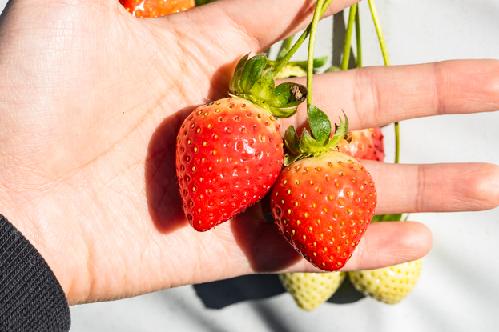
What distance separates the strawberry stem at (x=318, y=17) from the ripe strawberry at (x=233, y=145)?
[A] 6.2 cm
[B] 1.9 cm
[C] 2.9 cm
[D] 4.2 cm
[D] 4.2 cm

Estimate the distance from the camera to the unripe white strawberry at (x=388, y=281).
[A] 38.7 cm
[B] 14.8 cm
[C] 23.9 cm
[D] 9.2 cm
[C] 23.9 cm

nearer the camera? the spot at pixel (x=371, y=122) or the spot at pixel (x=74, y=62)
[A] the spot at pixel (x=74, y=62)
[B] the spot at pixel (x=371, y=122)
[A] the spot at pixel (x=74, y=62)

